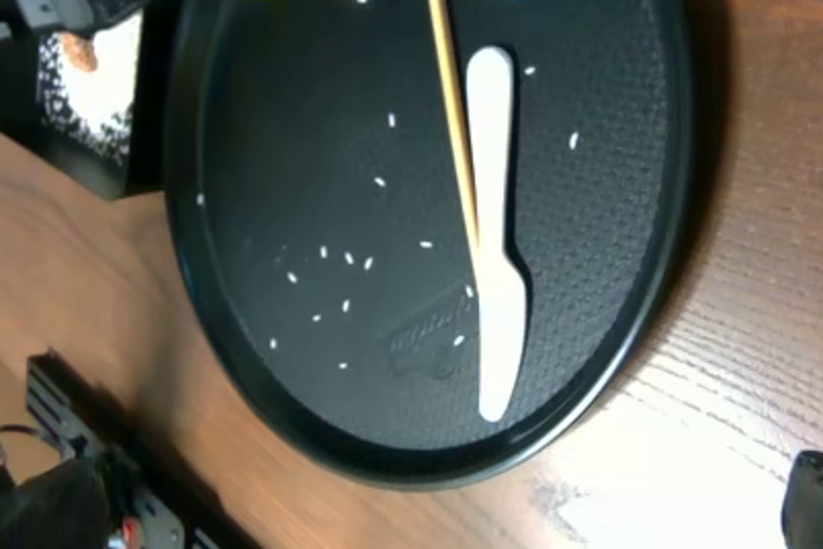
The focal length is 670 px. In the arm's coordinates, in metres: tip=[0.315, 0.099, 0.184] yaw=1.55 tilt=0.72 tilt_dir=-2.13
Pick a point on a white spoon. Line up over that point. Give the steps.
White spoon: pixel (490, 76)
Where the gripper would land: (759, 329)
Gap right in the image ≈ -0.117 m
Gap up in the image ≈ 0.106 m
Image right, in the arm's axes = (cos(yaw), sin(yaw)) = (cos(1.55), sin(1.55)) = (0.021, 1.000)
Image up, in the arm's axes = (-sin(yaw), cos(yaw)) = (-1.000, 0.021)
Move = gap right · image right + gap up · image up = -0.117 · (0.021, 1.000) + 0.106 · (-1.000, 0.021) = (-0.108, -0.115) m
Goal = tip + move = (0.315, 0.099) + (-0.108, -0.115) = (0.207, -0.016) m
Length of the move = √((-0.108)² + (-0.115)²) = 0.158 m
Already lined up (within 0.02 m)? 0.158 ≥ 0.02, so no
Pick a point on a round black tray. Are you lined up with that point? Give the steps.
Round black tray: pixel (310, 181)
Where the gripper would land: (759, 329)
Gap right in the image ≈ -0.248 m
Gap up in the image ≈ 0.061 m
Image right, in the arm's axes = (cos(yaw), sin(yaw)) = (cos(1.55), sin(1.55)) = (0.021, 1.000)
Image up, in the arm's axes = (-sin(yaw), cos(yaw)) = (-1.000, 0.021)
Move = gap right · image right + gap up · image up = -0.248 · (0.021, 1.000) + 0.061 · (-1.000, 0.021) = (-0.066, -0.247) m
Goal = tip + move = (0.315, 0.099) + (-0.066, -0.247) = (0.249, -0.148) m
Length of the move = √((-0.066)² + (-0.247)²) = 0.256 m
Lined up (within 0.02 m)? 0.256 ≥ 0.02, so no
